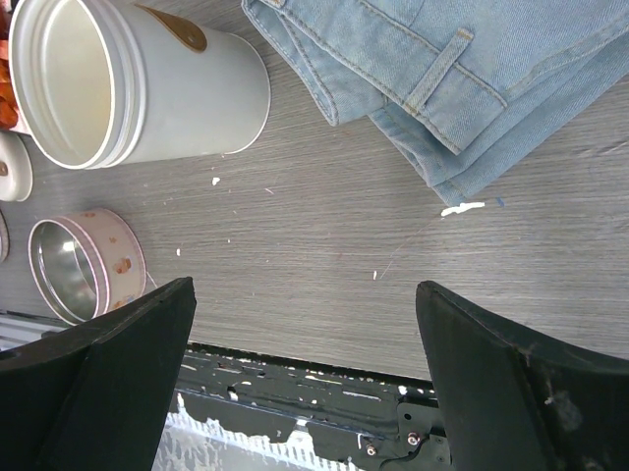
Camera-to-lunch box seen at (146, 88) range? (in cm)
Looking through the camera, the lunch box seen at (146, 88) is about 22.6 cm away.
how about point (183, 115), is it farther than 53 cm from the camera
(Y/N)
N
So how far is the lunch box seen at (146, 88) from point (183, 115)? (in cm)
distance from the lunch box seen at (146, 88) to point (183, 115) is roughly 3.5 cm
